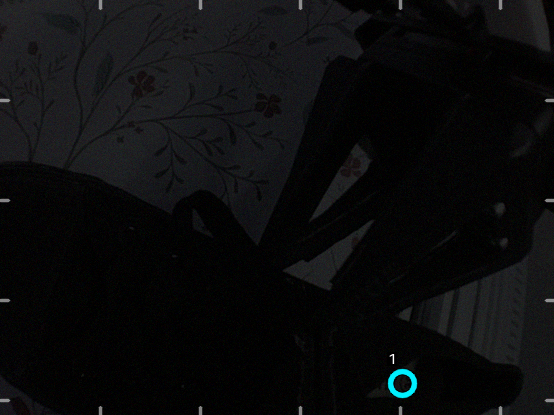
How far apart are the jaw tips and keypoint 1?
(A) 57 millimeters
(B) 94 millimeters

B

